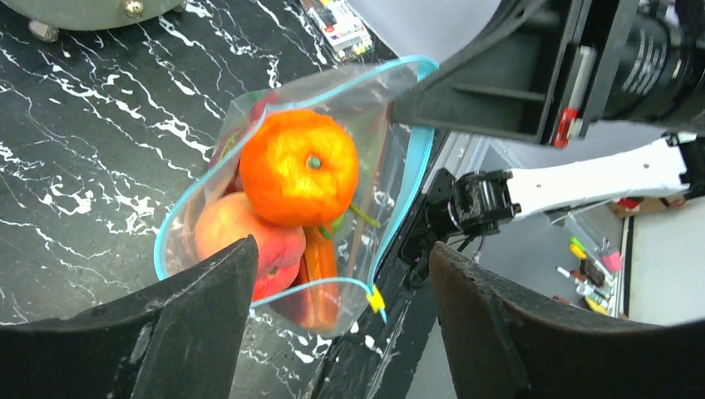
The ribbed orange-yellow toy is at a depth of 17.7 cm.
The ribbed orange-yellow toy measures 6.0 cm across.
